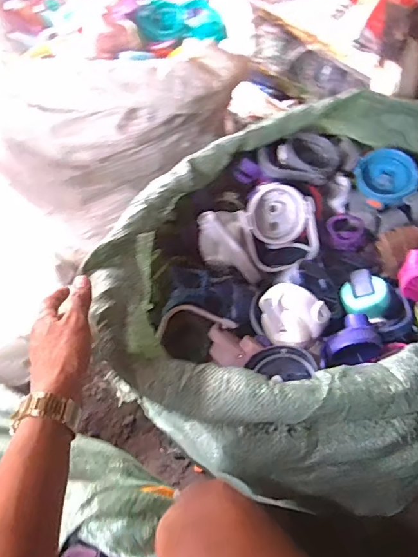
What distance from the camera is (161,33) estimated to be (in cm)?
87.9

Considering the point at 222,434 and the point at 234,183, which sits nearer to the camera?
the point at 222,434

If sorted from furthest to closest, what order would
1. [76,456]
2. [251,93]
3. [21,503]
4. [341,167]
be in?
[251,93] > [341,167] > [76,456] > [21,503]

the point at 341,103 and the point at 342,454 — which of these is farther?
the point at 341,103

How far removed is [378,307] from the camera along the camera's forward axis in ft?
2.059

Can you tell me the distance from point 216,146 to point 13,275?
665 millimetres

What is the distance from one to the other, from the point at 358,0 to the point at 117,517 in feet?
3.009

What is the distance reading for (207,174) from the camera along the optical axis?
2.200 ft

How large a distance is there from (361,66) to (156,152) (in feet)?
1.313

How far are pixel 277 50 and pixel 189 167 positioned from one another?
609mm

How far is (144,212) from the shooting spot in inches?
23.37

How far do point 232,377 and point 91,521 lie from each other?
11.54 inches

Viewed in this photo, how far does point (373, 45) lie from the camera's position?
801mm

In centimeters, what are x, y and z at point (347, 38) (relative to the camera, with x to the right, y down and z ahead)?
(25.2, -43.5, 82.9)

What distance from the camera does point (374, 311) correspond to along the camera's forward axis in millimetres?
639

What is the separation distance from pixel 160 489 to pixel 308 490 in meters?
0.254

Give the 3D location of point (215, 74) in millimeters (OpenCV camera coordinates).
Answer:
(11, -340, 763)

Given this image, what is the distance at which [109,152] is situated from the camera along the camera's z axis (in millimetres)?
785

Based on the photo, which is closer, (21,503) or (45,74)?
(21,503)

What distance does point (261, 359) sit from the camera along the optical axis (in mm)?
568

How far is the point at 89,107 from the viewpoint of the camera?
2.420 ft

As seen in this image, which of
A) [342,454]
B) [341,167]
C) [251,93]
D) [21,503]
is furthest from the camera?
[251,93]

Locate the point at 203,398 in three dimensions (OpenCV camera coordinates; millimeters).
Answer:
(-5, 132, 487)
